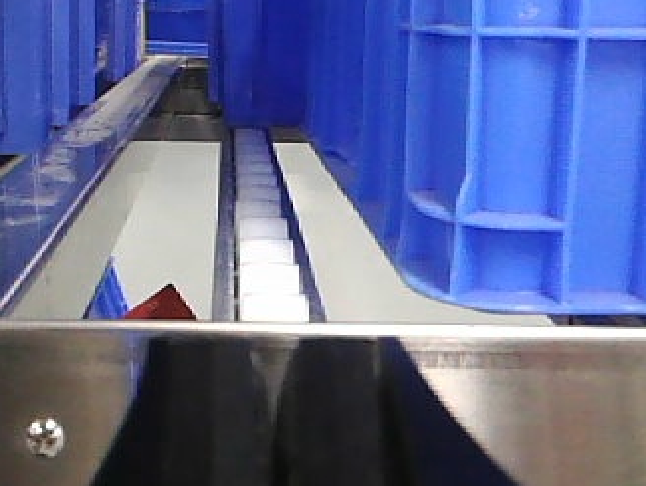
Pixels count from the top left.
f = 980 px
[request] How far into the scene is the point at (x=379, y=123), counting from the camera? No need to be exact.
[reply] 15 inches or so.
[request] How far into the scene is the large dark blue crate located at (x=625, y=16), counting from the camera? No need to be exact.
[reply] 11 inches or so.
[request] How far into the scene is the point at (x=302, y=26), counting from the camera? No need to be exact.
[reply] 28 inches or so.
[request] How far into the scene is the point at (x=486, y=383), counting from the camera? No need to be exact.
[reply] 10 inches or so.
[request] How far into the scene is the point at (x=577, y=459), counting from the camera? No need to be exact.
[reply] 10 inches or so.
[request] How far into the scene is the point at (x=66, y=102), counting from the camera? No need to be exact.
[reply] 23 inches or so.
